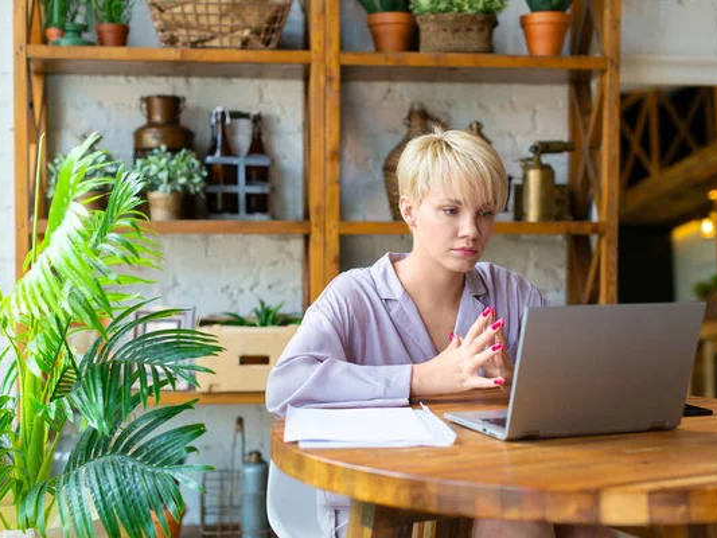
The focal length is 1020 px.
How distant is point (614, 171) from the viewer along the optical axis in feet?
11.6

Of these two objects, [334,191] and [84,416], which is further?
[334,191]

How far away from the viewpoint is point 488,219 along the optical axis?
2108 millimetres

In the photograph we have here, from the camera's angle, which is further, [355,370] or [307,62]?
[307,62]

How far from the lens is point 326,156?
11.1ft

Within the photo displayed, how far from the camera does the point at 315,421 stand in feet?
5.44

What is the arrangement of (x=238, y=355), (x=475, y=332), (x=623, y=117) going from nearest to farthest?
(x=475, y=332) < (x=238, y=355) < (x=623, y=117)

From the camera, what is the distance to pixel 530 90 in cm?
389

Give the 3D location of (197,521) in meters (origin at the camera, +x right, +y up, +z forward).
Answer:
(-0.58, -0.91, 3.70)

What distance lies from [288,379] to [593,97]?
231cm

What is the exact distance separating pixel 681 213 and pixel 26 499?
10.3 meters

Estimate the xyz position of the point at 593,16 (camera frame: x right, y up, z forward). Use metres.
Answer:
(0.83, 0.89, 3.61)

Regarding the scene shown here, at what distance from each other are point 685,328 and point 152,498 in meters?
1.06

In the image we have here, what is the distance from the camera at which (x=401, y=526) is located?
5.65 feet

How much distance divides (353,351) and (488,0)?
5.90 ft

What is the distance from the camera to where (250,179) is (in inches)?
141

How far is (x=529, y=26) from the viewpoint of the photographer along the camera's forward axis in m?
3.57

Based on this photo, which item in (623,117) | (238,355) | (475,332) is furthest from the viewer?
(623,117)

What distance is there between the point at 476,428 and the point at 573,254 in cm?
232

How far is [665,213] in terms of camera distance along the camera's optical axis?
1136 centimetres

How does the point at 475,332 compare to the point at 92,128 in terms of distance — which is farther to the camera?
the point at 92,128

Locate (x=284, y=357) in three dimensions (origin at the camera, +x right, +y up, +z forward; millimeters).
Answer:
(-138, -164, 1900)

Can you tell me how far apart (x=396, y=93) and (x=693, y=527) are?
231 cm
